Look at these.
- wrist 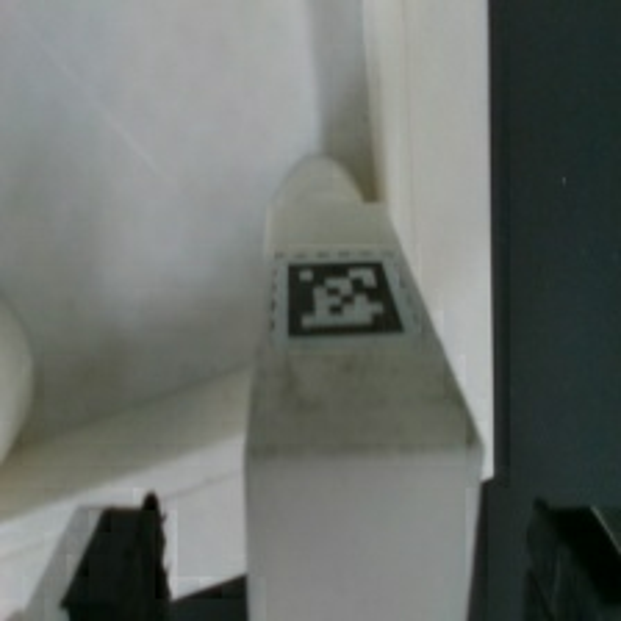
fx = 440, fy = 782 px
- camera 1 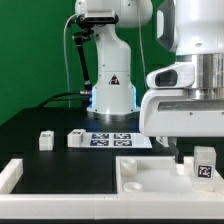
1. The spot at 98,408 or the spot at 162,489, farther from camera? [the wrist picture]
spot at 98,408
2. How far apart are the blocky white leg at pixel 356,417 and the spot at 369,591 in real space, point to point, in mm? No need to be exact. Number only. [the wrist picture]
14
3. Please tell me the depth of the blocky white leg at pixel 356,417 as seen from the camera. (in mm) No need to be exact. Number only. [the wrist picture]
62
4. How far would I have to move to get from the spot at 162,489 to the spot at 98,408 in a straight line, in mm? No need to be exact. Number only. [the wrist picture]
38
